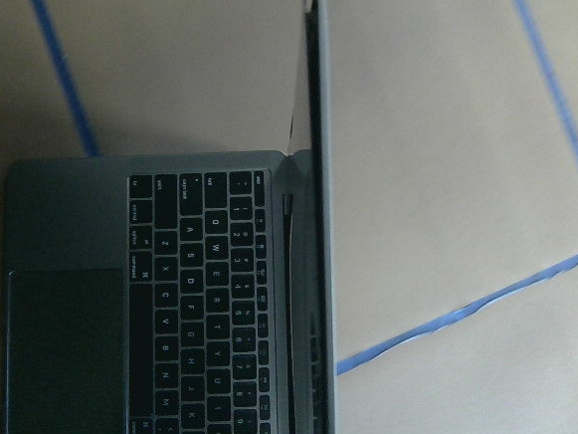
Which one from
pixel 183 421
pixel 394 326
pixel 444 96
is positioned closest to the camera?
pixel 183 421

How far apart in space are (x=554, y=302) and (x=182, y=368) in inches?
12.38

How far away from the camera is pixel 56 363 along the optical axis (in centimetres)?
31.5

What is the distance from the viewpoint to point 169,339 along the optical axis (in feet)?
1.009

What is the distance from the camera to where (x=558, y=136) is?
411 millimetres

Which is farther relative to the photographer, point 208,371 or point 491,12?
point 491,12

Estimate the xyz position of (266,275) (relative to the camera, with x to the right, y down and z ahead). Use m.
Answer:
(-0.015, 0.039, 0.307)

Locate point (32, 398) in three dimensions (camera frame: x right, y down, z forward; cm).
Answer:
(-17.5, 12.4, 31.3)

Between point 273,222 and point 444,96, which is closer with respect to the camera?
point 273,222

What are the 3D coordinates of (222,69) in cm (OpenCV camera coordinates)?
(-5.5, -12.1, 38.4)

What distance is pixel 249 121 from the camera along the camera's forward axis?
382mm

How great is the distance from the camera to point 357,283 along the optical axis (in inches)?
14.85

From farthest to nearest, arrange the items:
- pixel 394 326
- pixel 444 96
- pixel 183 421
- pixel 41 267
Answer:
pixel 444 96 → pixel 394 326 → pixel 41 267 → pixel 183 421

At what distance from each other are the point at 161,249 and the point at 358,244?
0.158 metres

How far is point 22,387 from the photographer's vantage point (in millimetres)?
315

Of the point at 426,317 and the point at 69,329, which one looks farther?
the point at 426,317

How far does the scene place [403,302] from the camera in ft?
1.247

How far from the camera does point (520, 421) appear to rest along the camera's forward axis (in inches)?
15.01

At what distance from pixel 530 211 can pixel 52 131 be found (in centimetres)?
40.1

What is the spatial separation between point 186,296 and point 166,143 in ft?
0.430

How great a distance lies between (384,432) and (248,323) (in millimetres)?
159

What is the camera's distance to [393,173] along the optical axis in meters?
0.391

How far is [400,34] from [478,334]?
26.6 centimetres
